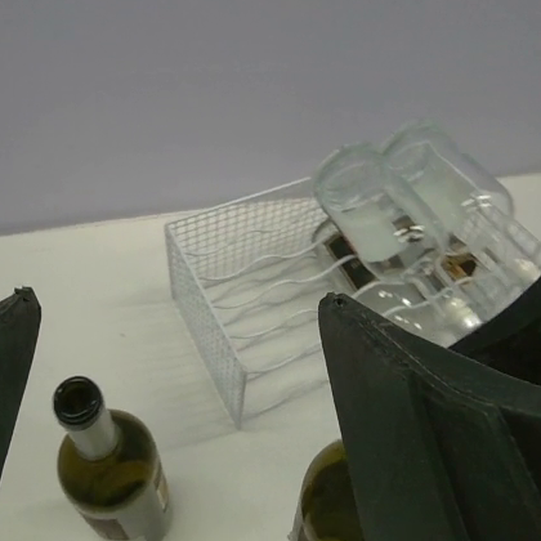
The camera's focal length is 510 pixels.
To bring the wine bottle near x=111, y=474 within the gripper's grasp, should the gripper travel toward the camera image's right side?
no

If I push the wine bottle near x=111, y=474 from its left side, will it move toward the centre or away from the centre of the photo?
toward the centre

